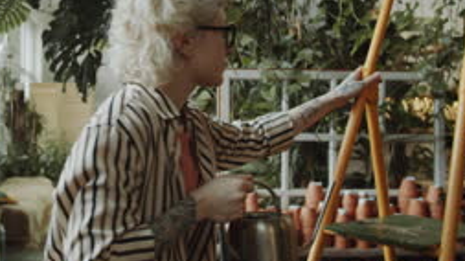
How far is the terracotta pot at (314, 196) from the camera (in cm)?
241.8
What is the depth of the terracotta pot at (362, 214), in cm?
228.6
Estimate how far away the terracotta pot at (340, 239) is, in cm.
222.9
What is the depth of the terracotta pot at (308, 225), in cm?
228.1
